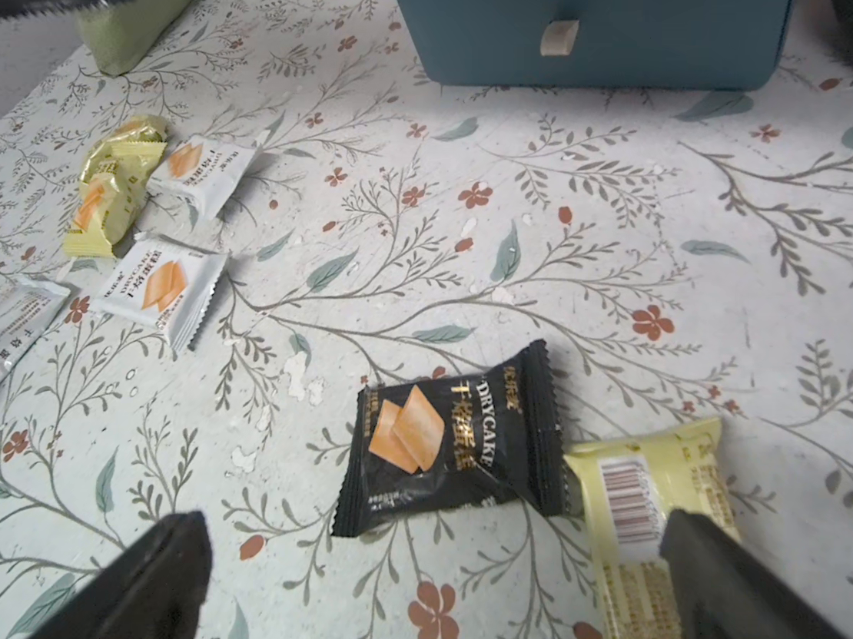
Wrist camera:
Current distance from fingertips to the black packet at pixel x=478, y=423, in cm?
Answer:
That's about 9.0 centimetres.
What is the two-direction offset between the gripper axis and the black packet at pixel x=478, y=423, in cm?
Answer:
To line the gripper up with the black packet at pixel x=478, y=423 in its own frame, it should move 1.5 centimetres right and 4.5 centimetres down.
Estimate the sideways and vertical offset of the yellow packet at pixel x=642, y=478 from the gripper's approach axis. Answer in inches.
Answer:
The gripper should go 2.5 inches right and 1.6 inches down.
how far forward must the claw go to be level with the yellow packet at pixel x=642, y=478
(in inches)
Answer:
About 2.0 inches, forward only.
